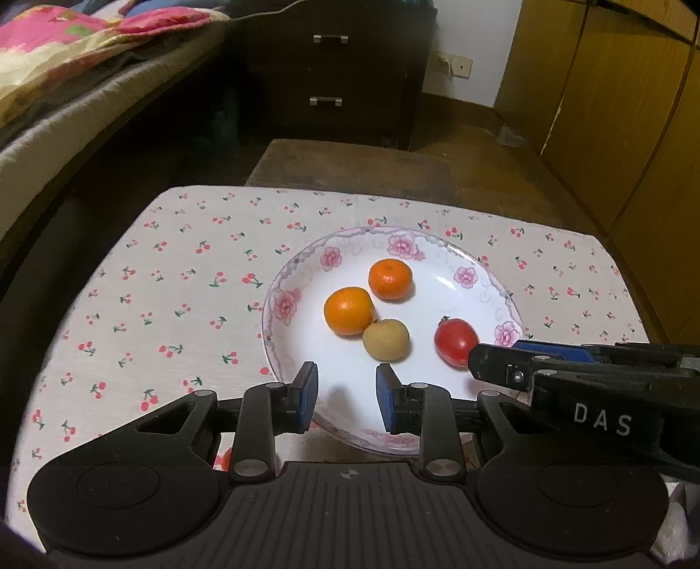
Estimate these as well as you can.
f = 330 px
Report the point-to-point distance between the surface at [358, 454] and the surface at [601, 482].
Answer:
Approximately 17 centimetres.
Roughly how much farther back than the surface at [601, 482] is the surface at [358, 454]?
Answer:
Roughly 15 centimetres.
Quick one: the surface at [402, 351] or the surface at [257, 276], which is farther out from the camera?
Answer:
The surface at [257, 276] is the more distant one.
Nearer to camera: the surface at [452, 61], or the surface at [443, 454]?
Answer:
The surface at [443, 454] is closest.
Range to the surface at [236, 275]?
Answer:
27 centimetres from the camera.
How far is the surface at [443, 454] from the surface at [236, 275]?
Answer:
~25 centimetres
